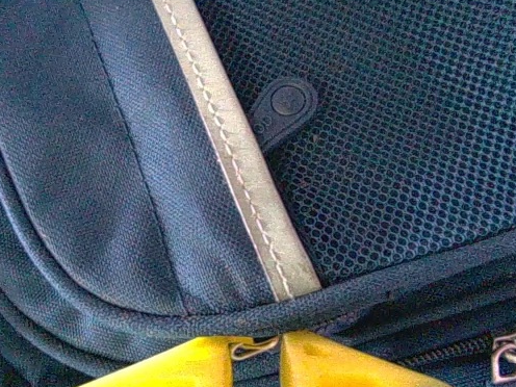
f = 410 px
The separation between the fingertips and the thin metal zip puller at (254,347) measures 0.1 in.
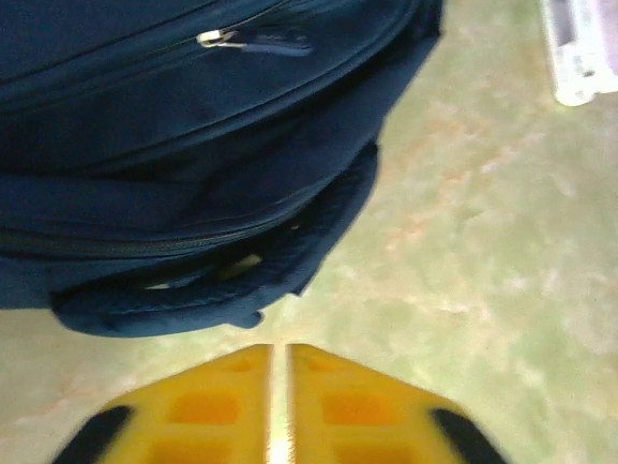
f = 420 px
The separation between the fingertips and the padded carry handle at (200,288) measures 3.2 in.
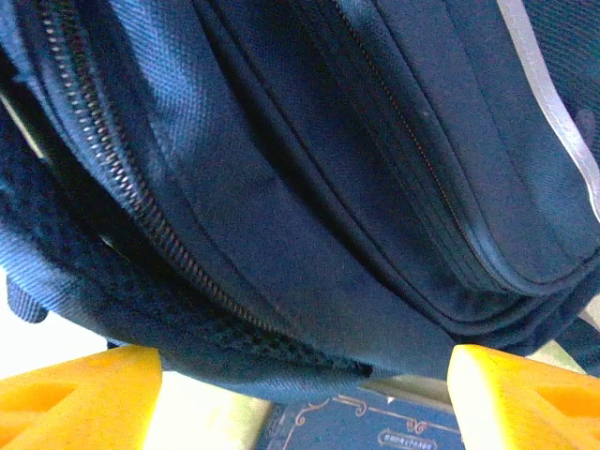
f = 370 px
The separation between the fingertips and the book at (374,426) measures 3.9 in.
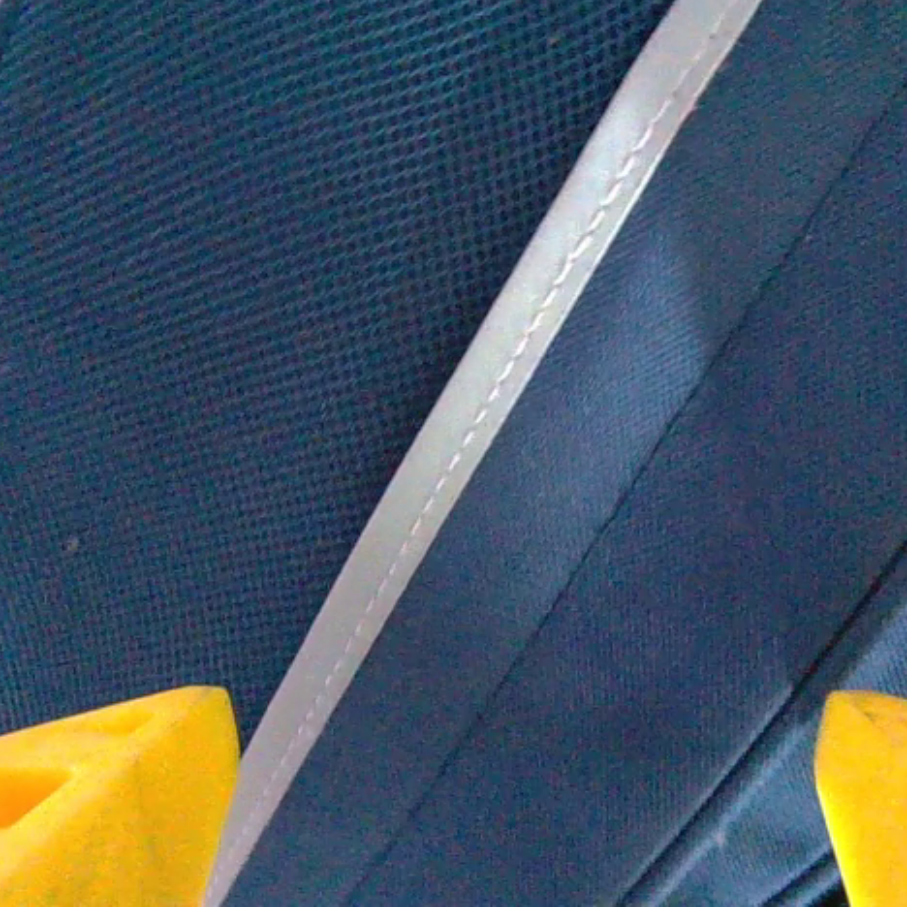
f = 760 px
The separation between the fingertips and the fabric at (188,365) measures 2.6 in.
